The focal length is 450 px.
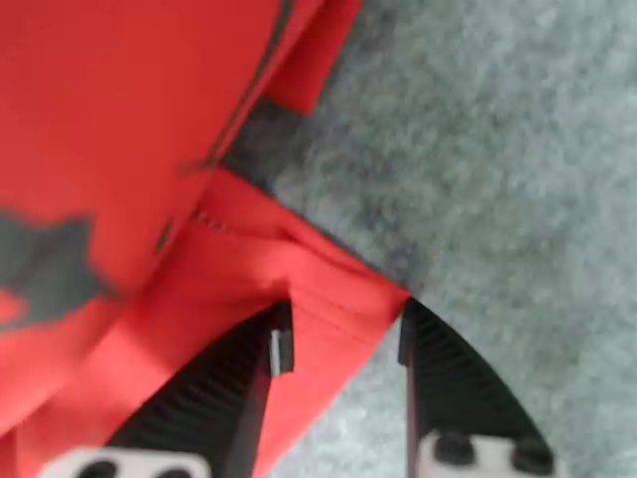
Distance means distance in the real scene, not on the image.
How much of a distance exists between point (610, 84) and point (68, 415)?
171 millimetres

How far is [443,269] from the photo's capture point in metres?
0.123

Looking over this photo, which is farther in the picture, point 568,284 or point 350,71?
point 568,284

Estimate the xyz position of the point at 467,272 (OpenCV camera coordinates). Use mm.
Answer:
(41, 9, 124)

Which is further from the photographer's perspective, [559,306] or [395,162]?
[559,306]

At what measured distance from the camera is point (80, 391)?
13.4cm

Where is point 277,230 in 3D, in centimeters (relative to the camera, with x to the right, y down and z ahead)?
(-1.0, -0.2, 11.2)

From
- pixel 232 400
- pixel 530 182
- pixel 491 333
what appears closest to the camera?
pixel 232 400

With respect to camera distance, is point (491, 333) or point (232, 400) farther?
point (491, 333)

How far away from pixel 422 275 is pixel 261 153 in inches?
2.16

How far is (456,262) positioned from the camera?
4.80 inches

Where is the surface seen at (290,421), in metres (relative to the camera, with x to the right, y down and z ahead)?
(-0.009, 0.059, 0.145)

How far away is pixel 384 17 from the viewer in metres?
0.092

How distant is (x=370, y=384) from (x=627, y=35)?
11.2cm

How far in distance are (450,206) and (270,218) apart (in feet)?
0.149

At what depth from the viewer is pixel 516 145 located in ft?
0.352

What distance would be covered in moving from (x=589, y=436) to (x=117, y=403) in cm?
16.2

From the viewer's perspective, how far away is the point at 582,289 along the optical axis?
13.0 centimetres

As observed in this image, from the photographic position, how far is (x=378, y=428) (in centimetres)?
15.1

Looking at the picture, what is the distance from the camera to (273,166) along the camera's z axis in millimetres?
105

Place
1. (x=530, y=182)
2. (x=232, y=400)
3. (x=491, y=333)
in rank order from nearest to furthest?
(x=232, y=400) < (x=530, y=182) < (x=491, y=333)

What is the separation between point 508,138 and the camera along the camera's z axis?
106 millimetres

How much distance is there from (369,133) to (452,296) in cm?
5.4
